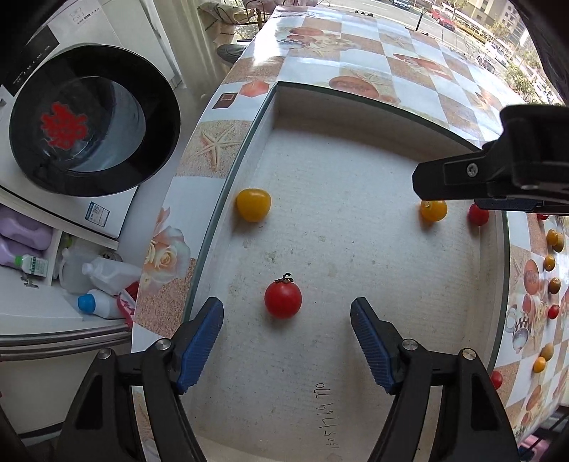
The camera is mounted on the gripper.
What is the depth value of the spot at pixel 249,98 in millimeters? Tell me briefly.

Roughly 177 mm.

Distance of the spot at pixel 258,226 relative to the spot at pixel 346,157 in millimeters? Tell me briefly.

approx 85 mm

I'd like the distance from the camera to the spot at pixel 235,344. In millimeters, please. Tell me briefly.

About 126 mm.

